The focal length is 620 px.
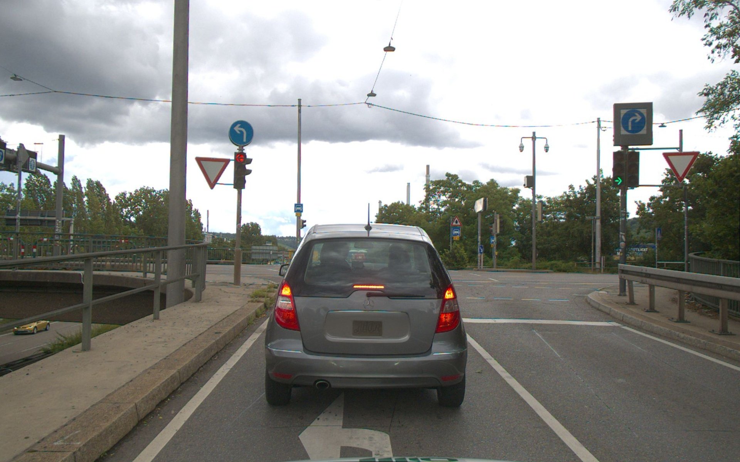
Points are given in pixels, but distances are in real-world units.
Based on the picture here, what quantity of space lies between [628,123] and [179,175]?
10.8 m

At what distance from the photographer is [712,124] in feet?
66.2

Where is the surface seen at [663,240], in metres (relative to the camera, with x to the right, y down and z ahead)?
(23.99, 1.02, 52.02)

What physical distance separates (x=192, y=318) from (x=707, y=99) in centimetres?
1841

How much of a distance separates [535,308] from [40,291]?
1354cm

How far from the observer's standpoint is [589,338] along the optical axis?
9.35 meters

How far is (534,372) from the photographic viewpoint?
6985 mm

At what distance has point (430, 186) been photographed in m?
76.4

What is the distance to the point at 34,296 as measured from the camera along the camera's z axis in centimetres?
1784

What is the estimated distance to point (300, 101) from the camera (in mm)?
46553

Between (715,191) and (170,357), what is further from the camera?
(715,191)

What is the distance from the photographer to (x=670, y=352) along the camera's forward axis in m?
8.42

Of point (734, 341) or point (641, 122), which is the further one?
point (641, 122)

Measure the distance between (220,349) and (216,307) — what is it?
136 inches

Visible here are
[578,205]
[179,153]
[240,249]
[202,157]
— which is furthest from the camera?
[578,205]

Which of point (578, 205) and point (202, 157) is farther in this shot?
point (578, 205)

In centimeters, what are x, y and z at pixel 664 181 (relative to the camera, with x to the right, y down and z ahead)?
(2166, -325, 4669)

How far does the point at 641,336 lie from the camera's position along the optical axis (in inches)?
383

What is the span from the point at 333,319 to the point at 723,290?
697 centimetres

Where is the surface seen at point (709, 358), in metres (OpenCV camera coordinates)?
(4.27, 1.60, 7.97)

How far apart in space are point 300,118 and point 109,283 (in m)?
31.8

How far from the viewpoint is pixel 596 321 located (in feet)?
37.3

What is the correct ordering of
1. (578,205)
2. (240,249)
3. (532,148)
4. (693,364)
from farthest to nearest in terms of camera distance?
(578,205) > (240,249) > (532,148) > (693,364)
